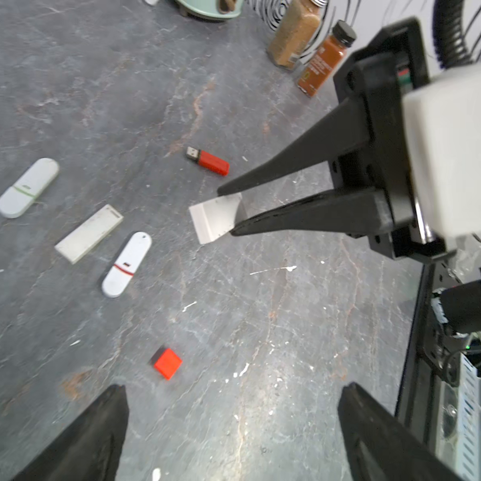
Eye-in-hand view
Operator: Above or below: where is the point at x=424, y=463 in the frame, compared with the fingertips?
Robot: Below
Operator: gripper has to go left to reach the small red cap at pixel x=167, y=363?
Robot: Yes
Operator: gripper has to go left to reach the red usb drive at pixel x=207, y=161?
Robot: Yes
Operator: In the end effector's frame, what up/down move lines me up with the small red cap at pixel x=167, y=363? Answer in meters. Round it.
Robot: down by 0.09
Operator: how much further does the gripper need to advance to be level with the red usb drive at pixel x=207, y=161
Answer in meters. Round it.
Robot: 0.26
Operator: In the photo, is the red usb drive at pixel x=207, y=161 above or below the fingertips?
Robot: Above
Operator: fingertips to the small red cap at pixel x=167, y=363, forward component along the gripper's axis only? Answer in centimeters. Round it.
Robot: 9
